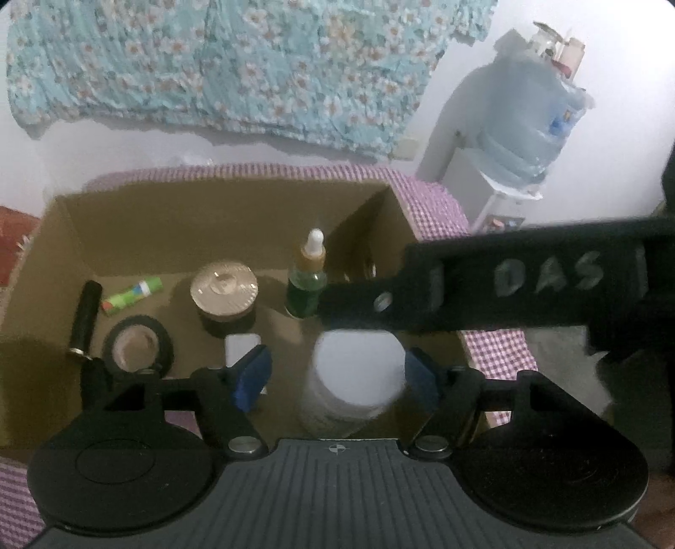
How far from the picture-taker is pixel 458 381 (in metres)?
0.092

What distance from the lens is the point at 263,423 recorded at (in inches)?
8.81

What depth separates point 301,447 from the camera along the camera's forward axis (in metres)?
0.062

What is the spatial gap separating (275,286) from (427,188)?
0.288 m

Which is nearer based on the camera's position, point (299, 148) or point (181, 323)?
point (181, 323)

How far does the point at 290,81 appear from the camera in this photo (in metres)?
0.675

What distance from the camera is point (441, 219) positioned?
40.9 cm

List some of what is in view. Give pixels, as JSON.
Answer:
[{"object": "white-lidded round plastic jar", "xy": [354, 380]}]

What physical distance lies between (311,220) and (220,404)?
218 millimetres

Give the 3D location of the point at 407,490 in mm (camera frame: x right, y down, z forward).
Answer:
(12, 38, 48)

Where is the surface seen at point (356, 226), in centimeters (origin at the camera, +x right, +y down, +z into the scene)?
(1.5, -5.2, 29.1)

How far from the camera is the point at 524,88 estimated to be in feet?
1.944

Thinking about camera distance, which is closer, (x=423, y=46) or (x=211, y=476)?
(x=211, y=476)

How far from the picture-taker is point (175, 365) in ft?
0.749

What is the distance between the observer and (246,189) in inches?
9.23

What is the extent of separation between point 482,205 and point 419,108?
1.114 ft

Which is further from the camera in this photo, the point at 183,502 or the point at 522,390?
the point at 522,390

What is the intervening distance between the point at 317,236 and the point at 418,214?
9.12 inches
